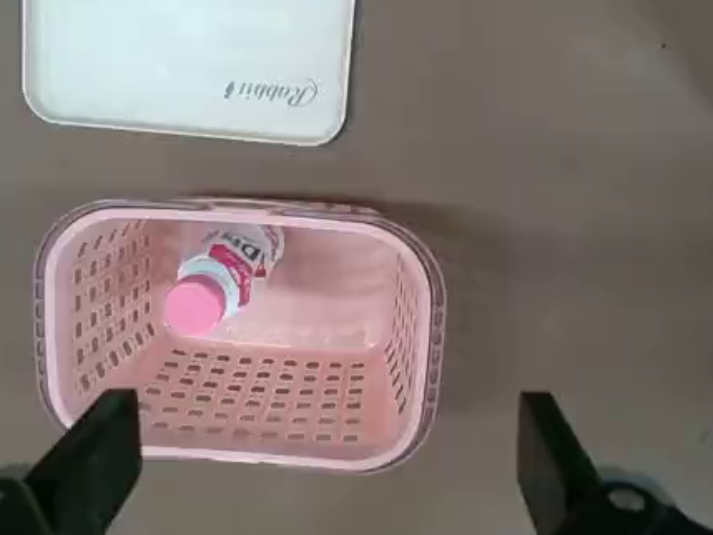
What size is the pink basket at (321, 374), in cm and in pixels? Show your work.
True size ≈ 29.8 cm
Edges: (35, 315), (442, 346)
Size in the image = √((442 − 35)² + (346 − 315)²) = 408 px
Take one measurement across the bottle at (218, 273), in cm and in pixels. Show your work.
True size ≈ 5.1 cm
Edges: (198, 255), (248, 301)
Size in the image = √((248 − 198)² + (301 − 255)²) = 68 px
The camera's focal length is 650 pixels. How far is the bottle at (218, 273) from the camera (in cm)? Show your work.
Distance from the camera = focal length × true size ÷ size in the image = 650 × 5.1 ÷ 68 = 48.7 cm
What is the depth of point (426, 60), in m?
0.60
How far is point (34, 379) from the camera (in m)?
0.67
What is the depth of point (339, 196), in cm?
62.5
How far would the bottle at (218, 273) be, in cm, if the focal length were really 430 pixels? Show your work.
Distance from the camera = focal length × true size ÷ size in the image = 430 × 5.1 ÷ 68 = 32.2 cm
